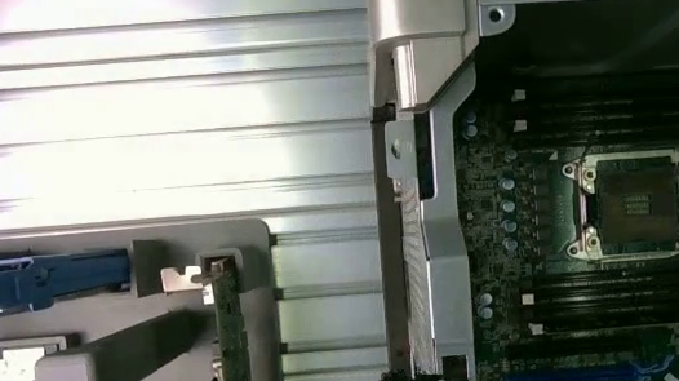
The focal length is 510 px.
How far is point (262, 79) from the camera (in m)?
0.368
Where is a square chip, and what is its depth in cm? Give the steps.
Location: (638, 190)
Opposite edges: (636, 158), (638, 242)
Size in the image = √((638 − 636)² + (242 − 158)²) = 84 px
Real size ≈ 5.9 cm
Distance from the camera = focal length × real size / size in the image = 510 × 5.9 / 84 = 35.8 cm
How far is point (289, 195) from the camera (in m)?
0.371
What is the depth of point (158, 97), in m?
0.367
